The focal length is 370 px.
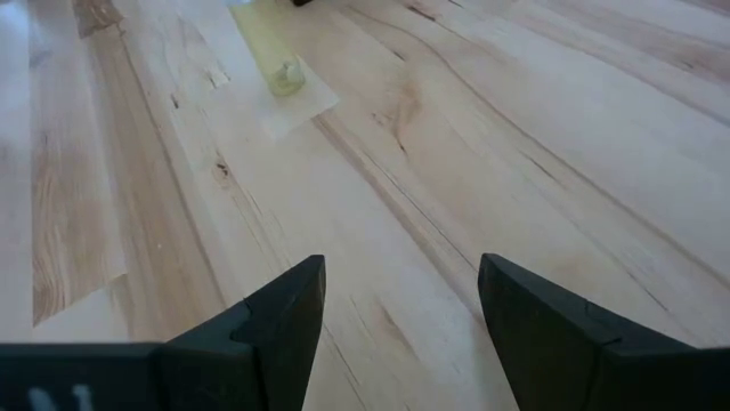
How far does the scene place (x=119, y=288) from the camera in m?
0.16

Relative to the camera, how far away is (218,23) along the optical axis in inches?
11.08

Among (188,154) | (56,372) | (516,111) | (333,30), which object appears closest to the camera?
(56,372)

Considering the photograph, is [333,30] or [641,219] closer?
[641,219]

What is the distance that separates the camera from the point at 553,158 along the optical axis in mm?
157

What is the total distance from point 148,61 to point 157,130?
86mm

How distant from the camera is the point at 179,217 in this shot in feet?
0.59

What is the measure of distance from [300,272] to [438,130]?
4.46 inches

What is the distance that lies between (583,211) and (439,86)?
96 millimetres

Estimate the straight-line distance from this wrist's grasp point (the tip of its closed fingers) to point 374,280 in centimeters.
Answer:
3.6

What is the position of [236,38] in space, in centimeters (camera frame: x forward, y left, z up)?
(26.4, 9.3, 12.0)

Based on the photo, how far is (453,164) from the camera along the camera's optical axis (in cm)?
16.5

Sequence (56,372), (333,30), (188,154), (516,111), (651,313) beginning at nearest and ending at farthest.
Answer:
(56,372), (651,313), (516,111), (188,154), (333,30)

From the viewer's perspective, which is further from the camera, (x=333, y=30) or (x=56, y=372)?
(x=333, y=30)

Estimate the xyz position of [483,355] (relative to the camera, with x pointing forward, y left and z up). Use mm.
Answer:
(121, -38, -49)

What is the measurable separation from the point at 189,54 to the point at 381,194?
0.20 m

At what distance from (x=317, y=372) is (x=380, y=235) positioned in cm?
5.6

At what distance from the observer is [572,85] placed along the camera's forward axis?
0.583 feet

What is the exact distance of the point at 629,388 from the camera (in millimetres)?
52

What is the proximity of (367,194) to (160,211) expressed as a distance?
4.15 inches

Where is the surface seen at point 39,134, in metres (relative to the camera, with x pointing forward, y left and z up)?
(0.244, 0.218, 0.047)

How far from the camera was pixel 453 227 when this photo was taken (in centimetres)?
14.8

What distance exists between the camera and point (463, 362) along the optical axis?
12.0 centimetres

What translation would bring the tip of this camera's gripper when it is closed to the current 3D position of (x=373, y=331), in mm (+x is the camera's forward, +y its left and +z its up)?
(23, 8, -26)

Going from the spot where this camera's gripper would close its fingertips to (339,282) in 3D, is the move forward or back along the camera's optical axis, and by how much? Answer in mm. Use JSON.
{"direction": "forward", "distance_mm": 35}

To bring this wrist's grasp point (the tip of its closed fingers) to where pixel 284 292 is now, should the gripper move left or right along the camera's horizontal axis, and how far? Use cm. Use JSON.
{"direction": "left", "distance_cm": 2.8}

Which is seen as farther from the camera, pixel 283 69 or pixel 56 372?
pixel 283 69
